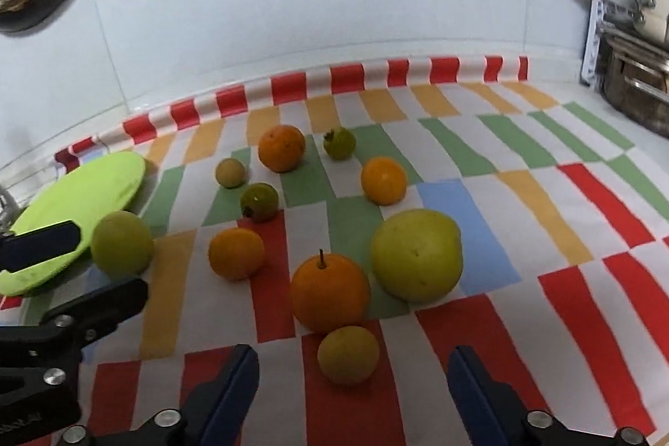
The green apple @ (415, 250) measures 4 centimetres across.
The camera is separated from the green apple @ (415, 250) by 16 centimetres.
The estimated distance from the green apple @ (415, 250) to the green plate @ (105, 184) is 35 centimetres.
